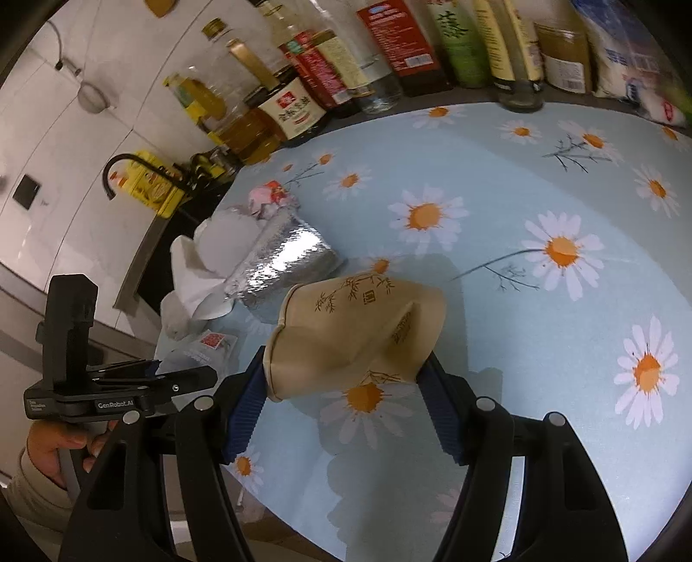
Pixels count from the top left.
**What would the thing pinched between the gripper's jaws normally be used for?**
Holding a drink.

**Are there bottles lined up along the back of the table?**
Yes, several bottles.

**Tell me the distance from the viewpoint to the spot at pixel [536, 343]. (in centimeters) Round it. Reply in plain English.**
The camera is 12 centimeters from the spot at pixel [536, 343].

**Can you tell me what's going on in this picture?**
A black gripper is holding a crumpled tan paper cup over a blue table surface printed with daisies, with crumpled waste to the left and a row of bottles along the back, while a hand holds another black device at the left.

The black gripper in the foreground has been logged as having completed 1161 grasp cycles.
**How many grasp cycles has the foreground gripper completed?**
1161 grasp cycles

